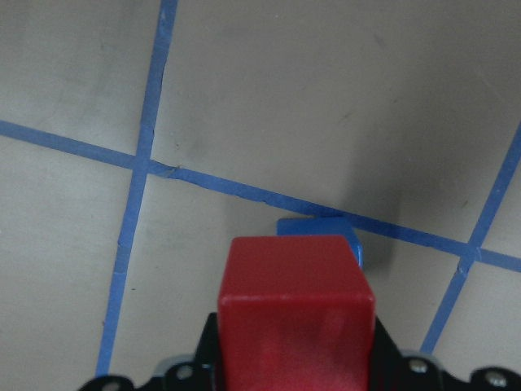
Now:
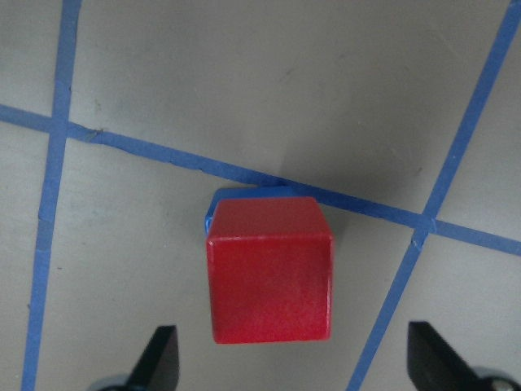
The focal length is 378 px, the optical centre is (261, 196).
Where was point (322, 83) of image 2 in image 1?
[377, 125]
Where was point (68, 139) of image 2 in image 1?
[149, 175]
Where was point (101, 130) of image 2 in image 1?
[178, 167]
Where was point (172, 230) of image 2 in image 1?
hidden
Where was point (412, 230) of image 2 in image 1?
[458, 257]
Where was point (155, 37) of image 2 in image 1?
[229, 87]
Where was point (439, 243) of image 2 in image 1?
[484, 271]
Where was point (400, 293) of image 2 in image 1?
[447, 317]
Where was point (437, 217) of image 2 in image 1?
[482, 247]
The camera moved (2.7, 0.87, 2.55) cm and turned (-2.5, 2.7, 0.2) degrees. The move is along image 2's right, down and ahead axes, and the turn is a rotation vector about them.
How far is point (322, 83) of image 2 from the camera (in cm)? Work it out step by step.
Same point in image 1: (377, 125)
Lens distortion: small
With the camera's turn undone = (377, 125) rotated by (2.5, -2.7, -0.2) degrees = (358, 108)
Parallax in x = 358 - 322 = 36 px
Pixels from centre = 358 - 261 = 97 px
Depth = (focal length · move right - pixels from centre · move ahead) / parallax = (378 · 2.7 - 97 · 2.55) / 36 = (1020.6 - 247.35) / 36 = 773.25 / 36 = 21.5 cm
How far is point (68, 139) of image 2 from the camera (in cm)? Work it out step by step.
Same point in image 1: (149, 175)
Lens distortion: small
With the camera's turn undone = (149, 175) rotated by (2.5, -2.7, -0.2) degrees = (129, 158)
Parallax in x = 129 - 68 = 61 px
Pixels from centre = 129 - 261 = -132 px
Depth = (focal length · move right - pixels from centre · move ahead) / parallax = (378 · 2.7 - (-132) · 2.55) / 61 = (1020.6 - (-336.6)) / 61 = 1357.2 / 61 = 22.2 cm
